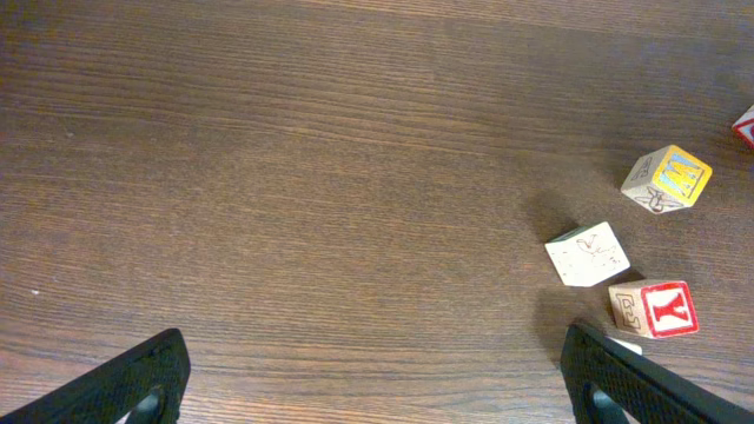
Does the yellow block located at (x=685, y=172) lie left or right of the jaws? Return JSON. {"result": "right"}
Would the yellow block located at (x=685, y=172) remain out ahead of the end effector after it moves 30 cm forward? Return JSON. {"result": false}
